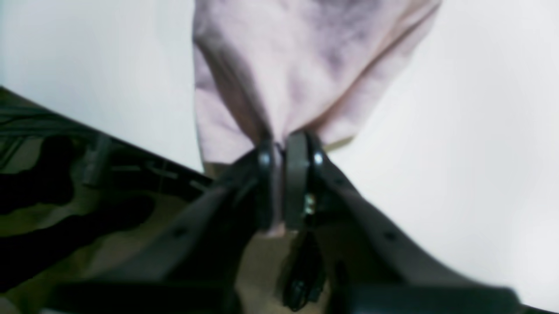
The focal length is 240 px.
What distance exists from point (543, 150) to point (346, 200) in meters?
0.118

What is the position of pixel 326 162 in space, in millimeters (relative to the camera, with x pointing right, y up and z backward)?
(17, -1, -95)

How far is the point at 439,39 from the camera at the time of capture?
0.365 ft

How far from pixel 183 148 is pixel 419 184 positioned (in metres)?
0.117

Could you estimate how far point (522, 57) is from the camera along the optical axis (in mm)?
112

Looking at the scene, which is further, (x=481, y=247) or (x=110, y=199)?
(x=110, y=199)

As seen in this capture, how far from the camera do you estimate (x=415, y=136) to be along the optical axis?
11.5 cm

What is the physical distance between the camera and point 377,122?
11.4 centimetres

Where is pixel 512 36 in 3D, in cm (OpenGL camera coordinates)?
(10.9, 5.9, -11.1)

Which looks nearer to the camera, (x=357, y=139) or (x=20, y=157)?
(x=357, y=139)

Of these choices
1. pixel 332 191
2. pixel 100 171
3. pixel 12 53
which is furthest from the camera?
pixel 100 171

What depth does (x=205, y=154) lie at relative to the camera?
113mm

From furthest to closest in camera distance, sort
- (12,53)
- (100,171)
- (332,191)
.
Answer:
(100,171), (12,53), (332,191)

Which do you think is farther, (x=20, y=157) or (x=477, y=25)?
(x=20, y=157)

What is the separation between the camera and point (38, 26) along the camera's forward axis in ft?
0.365

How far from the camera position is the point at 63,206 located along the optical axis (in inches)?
33.01

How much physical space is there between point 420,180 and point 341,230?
2.55 inches

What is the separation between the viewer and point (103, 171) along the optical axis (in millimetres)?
797

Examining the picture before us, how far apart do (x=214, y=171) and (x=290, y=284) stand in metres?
0.855

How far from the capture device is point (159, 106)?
113 mm

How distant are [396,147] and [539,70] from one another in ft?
0.258

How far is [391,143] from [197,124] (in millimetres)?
94

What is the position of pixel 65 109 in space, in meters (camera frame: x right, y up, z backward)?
(-0.107, 0.024, -0.114)
